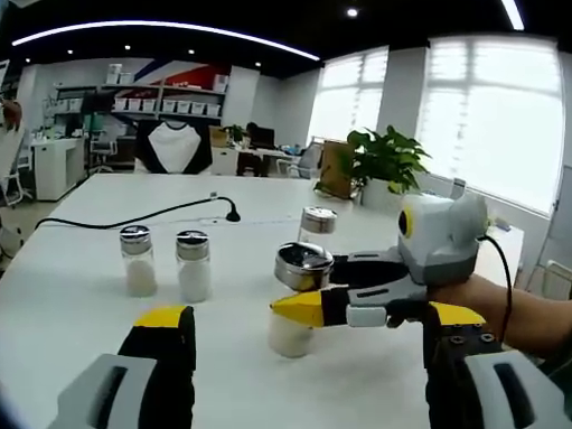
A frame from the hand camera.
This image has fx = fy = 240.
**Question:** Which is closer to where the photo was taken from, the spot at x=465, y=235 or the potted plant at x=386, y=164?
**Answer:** The spot at x=465, y=235.

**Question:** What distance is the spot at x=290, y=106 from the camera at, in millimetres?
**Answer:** Around 4780 mm.

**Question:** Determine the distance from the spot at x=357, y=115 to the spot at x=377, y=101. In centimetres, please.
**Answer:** Around 42.3 cm.

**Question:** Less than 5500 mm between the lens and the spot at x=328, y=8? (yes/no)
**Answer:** Yes.

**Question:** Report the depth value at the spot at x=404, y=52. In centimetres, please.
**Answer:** Around 222.0 cm.

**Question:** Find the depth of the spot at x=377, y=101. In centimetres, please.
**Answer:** Around 281.6 cm.

